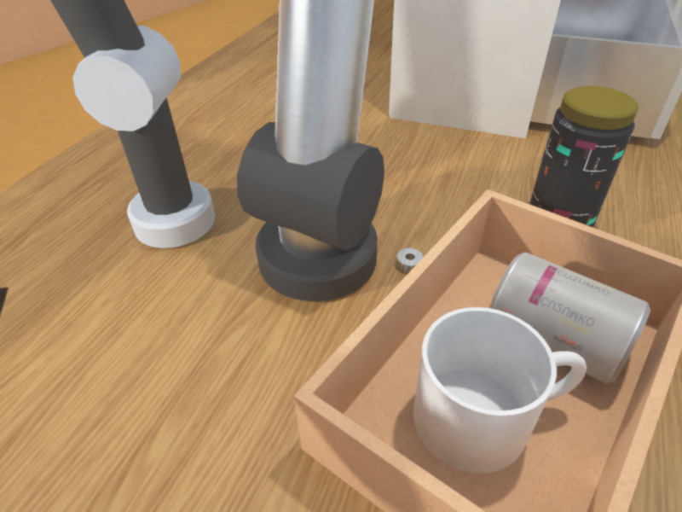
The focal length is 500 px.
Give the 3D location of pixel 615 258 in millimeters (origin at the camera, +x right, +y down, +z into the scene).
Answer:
(252, 3, 459)

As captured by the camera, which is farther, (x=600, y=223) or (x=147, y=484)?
(x=600, y=223)

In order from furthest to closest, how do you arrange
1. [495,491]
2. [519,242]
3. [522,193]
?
[522,193], [519,242], [495,491]

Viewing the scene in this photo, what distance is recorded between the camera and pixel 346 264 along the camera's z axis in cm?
49.4

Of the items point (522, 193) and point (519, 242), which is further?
point (522, 193)

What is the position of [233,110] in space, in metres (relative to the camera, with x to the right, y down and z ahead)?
(-0.176, -0.238, 0.821)

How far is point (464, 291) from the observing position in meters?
0.508

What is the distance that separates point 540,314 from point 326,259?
20.3 cm

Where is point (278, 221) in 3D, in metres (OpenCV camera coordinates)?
(-0.059, -0.032, 0.471)

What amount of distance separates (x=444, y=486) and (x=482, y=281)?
263 mm

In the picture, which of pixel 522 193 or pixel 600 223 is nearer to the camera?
pixel 600 223

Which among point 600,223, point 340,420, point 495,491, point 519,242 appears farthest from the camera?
point 600,223

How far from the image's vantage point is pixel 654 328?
0.468 meters

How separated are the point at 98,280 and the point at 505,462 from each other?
432mm

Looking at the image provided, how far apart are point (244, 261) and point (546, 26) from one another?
0.477 m

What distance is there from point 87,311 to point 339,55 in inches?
13.68

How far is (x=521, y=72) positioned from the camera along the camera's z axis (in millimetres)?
679

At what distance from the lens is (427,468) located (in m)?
0.376

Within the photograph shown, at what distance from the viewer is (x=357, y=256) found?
503 mm

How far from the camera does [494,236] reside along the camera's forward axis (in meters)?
0.532

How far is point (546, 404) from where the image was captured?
41.3cm

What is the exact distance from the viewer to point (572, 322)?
1.305 feet

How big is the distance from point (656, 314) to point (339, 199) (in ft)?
1.029
